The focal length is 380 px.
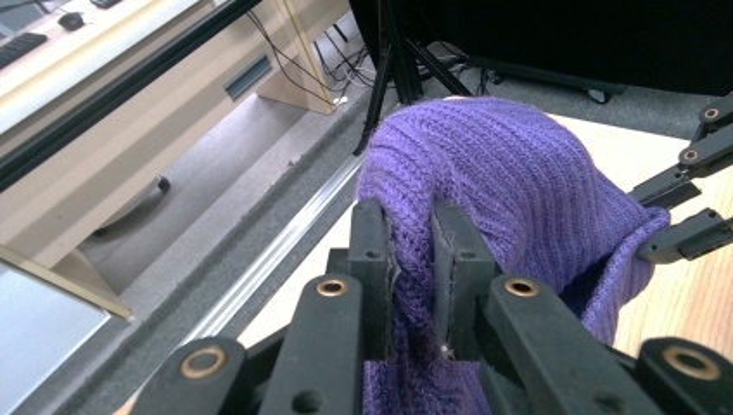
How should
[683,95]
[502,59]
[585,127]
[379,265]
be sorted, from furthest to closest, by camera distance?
[502,59] → [683,95] → [585,127] → [379,265]

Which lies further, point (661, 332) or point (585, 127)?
point (585, 127)

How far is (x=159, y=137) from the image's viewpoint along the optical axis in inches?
47.42

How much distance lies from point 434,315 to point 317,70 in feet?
5.40

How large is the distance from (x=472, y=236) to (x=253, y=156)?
1.71 metres

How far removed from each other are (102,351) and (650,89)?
208.6 cm

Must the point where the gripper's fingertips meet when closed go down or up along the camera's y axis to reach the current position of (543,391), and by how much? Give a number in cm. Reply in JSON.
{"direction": "down", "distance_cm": 1.8}

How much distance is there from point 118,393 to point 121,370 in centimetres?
6.9

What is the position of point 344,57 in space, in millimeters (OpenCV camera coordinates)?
(-118, -801, 2002)

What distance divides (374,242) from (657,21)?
4.414 ft

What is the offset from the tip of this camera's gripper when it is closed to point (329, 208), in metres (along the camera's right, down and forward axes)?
(-0.148, -0.005, 1.267)

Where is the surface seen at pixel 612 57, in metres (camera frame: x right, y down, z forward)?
(0.781, -0.476, 1.182)

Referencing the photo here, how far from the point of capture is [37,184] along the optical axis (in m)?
1.01

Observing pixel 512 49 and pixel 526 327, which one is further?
pixel 512 49

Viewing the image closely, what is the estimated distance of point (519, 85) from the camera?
1.52m

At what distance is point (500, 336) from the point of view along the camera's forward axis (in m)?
0.07

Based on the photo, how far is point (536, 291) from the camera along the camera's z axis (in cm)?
6.9

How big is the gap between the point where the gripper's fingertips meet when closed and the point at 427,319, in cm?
2.9

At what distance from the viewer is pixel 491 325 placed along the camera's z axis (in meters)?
0.07

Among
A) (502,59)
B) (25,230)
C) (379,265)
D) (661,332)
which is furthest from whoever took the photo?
(502,59)

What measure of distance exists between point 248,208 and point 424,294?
147.8 cm

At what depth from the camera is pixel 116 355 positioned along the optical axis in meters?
1.23

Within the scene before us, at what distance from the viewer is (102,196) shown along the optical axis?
1.14 metres

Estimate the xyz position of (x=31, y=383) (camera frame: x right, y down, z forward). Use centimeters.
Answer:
(-104.8, 54.8, 116.8)

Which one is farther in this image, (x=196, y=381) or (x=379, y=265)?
(x=379, y=265)

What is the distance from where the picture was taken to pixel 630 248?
181mm

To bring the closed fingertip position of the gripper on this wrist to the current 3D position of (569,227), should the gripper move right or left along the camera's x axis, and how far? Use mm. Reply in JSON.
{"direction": "right", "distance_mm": 73}
